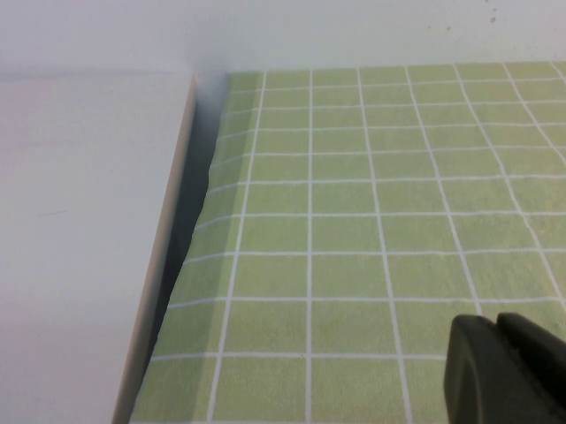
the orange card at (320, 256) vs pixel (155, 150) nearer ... Not in the image.
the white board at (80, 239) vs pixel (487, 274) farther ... The white board at (80, 239).
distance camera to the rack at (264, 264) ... No rack in this image.
